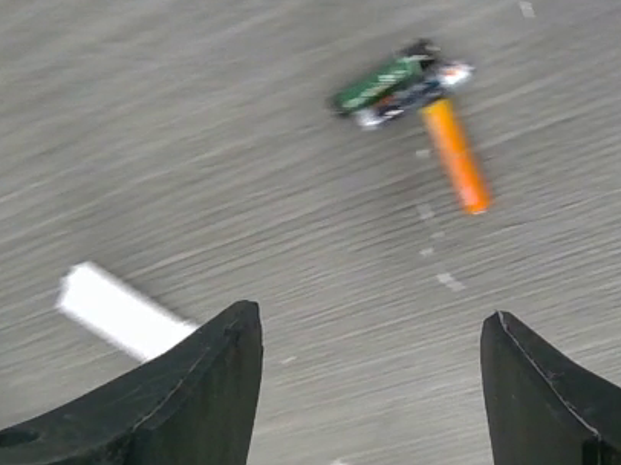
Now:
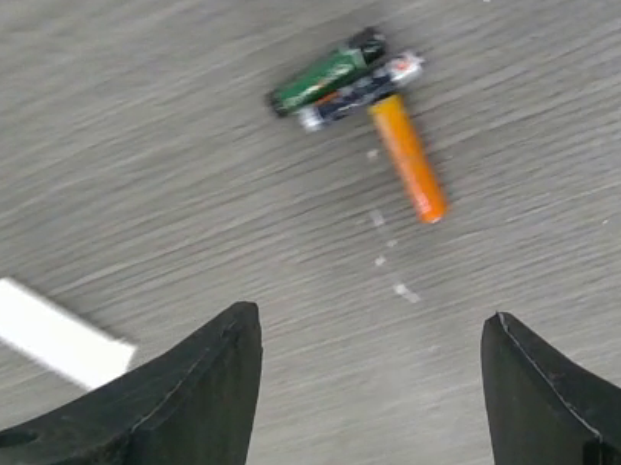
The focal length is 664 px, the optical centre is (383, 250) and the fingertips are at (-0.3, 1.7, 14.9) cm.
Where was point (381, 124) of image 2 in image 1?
[431, 125]
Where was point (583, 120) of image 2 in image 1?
[616, 123]
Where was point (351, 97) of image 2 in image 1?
[405, 99]
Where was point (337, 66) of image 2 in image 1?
[394, 72]
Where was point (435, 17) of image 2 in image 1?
[483, 31]
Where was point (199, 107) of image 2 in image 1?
[269, 109]
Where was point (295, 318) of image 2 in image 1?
[346, 304]
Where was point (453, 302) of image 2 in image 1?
[493, 290]
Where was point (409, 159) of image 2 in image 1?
[456, 158]
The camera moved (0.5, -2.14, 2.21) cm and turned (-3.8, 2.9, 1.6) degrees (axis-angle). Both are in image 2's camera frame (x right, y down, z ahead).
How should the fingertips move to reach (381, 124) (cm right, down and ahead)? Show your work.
In image 1: (431, 125)
Lens distortion: small
With the camera's turn undone = (431, 125) rotated by (3.8, -2.9, -1.6) degrees = (394, 78)
Parallax in y = 78 − 124 = -46 px
Pixels from centre = 78 − 250 = -172 px
Depth = (focal length × move down − pixels from centre × move ahead) ÷ parallax = (664 × (-2.14) − (-172) × 2.21) ÷ (-46) = (-1420.96 − (-380.12)) ÷ (-46) = -1040.84 ÷ (-46) = 22.6 cm
Right of the camera = (x − centre x) × depth ÷ focal length = (381 − 383) × 22.6 ÷ 664 = -0.1 cm
Down from the camera = (y − centre y) × depth ÷ focal length = (124 − 250) × 22.6 ÷ 664 = -4.3 cm
From the fingertips = (right, down, depth) − fingertips = (-0.1, -4.3, 22.6) − (-0.3, 1.7, 14.9) = (0.2, -6.0, 7.7) cm
Is that point where the fingertips would close? no
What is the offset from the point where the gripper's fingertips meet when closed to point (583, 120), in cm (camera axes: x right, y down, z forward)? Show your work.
In image 1: (616, 123)
Lens distortion: small
With the camera's turn undone = (616, 123) rotated by (3.8, -2.9, -1.6) degrees = (578, 73)
Parallax in y = 73 − 120 = -47 px
Pixels from centre = 73 − 250 = -177 px
Depth = (focal length × move down − pixels from centre × move ahead) ÷ parallax = (664 × (-2.14) − (-177) × 2.21) ÷ (-47) = (-1420.96 − (-391.17)) ÷ (-47) = -1029.79 ÷ (-47) = 21.9 cm
Right of the camera = (x − centre x) × depth ÷ focal length = (583 − 383) × 21.9 ÷ 664 = 6.6 cm
Down from the camera = (y − centre y) × depth ÷ focal length = (120 − 250) × 21.9 ÷ 664 = -4.3 cm
From the fingertips = (right, down, depth) − fingertips = (6.6, -4.3, 21.9) − (-0.3, 1.7, 14.9) = (6.9, -6.0, 7.0) cm
Is that point where the fingertips would close? no
